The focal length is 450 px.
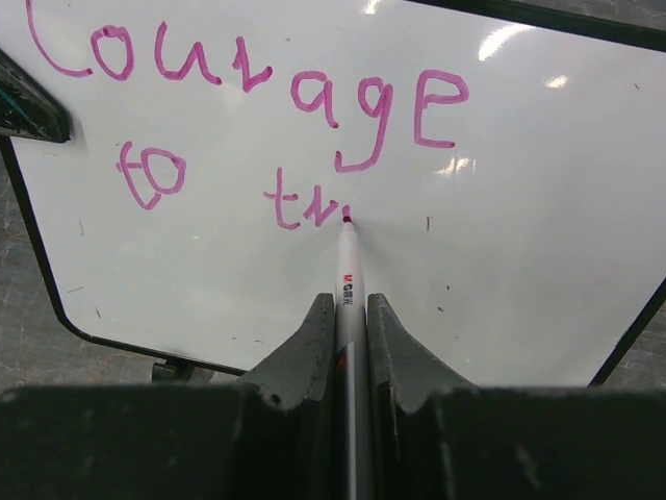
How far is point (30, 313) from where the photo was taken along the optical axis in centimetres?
30.0

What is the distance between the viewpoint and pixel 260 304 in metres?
0.23

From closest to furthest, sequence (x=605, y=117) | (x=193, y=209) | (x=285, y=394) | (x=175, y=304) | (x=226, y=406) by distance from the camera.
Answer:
(x=226, y=406) → (x=285, y=394) → (x=605, y=117) → (x=193, y=209) → (x=175, y=304)

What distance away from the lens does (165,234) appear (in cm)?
21.7

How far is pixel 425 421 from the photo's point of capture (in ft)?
0.14

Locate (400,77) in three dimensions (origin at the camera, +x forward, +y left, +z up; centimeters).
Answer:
(15.8, -2.4, 6.1)

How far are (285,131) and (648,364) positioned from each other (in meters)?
0.27

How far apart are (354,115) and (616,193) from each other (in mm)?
105

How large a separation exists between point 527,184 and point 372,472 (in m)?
0.13

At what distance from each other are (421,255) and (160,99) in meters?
0.12

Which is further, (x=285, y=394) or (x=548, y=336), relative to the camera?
(x=548, y=336)

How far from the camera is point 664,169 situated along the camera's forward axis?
0.16 meters

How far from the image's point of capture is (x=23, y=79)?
0.594 feet

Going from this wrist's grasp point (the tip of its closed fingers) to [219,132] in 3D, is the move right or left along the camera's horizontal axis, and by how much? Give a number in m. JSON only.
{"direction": "left", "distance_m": 0.053}

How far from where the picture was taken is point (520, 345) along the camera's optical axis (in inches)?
8.46

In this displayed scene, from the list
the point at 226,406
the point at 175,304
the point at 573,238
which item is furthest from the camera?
the point at 175,304

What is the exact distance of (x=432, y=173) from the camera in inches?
6.89

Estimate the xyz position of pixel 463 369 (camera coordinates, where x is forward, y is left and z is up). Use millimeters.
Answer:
(230, -68, -62)

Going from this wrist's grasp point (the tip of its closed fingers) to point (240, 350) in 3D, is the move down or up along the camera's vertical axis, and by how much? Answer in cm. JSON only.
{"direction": "down", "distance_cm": 3.8}

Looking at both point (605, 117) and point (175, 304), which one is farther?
point (175, 304)

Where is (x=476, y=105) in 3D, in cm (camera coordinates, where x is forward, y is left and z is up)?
(15.8, -5.1, 5.2)

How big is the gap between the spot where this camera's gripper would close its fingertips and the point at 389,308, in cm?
2.3

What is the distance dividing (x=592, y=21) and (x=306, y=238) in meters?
0.13

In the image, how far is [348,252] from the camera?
6.54 inches

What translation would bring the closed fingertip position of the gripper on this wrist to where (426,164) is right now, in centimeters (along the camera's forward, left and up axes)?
(2.4, -2.9, 5.1)

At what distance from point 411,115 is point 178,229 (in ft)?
0.39

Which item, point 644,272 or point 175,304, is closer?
point 644,272
